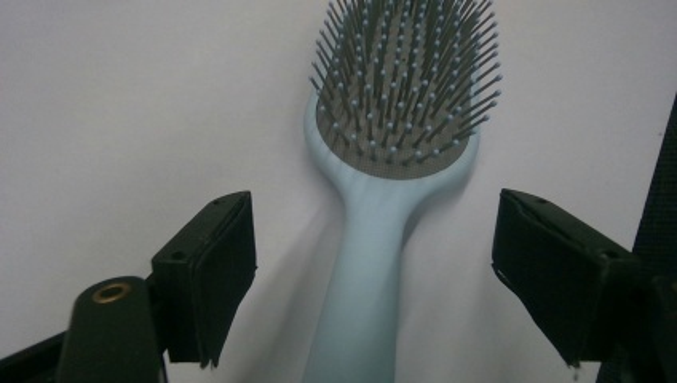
**Question:** Need the farther of the point at (391, 126) and the point at (543, 286) from the camera. Answer in JSON.
**Answer:** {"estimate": "point at (391, 126)"}

**Question:** Does the point at (3, 193) sit beyond the 0.1 meters mark from the camera? Answer in JSON.
**Answer:** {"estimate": true}

**Question:** Is the point at (150, 82) further back in the scene than the point at (224, 350)? Answer in JSON.
**Answer:** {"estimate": true}

